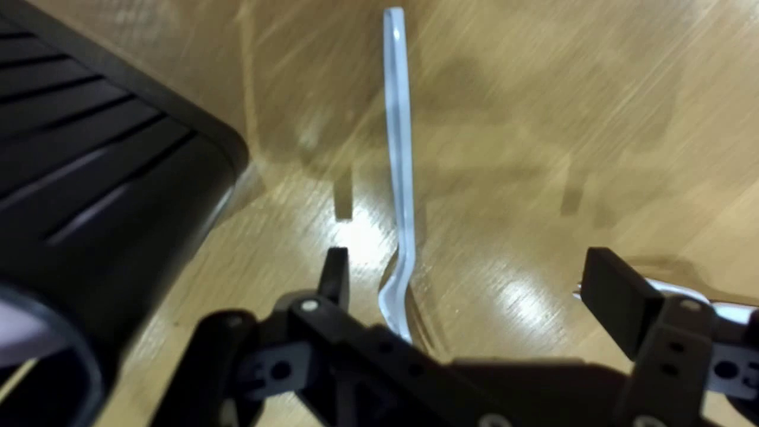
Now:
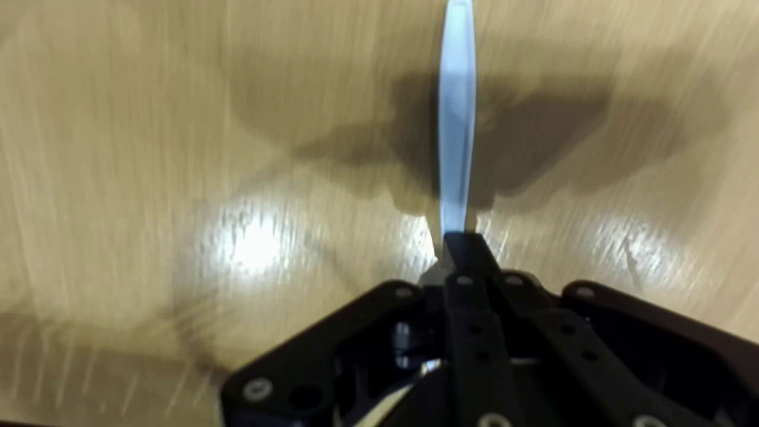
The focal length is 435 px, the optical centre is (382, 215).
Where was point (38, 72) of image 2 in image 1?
out of view
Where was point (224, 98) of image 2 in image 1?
out of view
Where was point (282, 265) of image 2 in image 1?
out of view
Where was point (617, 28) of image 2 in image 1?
out of view
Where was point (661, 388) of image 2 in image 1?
on the gripper
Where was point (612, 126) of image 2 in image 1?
out of view
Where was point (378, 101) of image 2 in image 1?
out of view
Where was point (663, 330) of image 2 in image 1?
on the gripper
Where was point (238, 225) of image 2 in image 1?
out of view
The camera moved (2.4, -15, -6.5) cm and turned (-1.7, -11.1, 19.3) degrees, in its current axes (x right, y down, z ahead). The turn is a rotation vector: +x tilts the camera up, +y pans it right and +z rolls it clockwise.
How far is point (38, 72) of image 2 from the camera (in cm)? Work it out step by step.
Match in image 1: out of view, so can't triangulate
Depth ≈ 14.1 cm
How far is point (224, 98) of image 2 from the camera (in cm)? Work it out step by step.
Match in image 1: out of view, so can't triangulate
Depth ≈ 14.6 cm
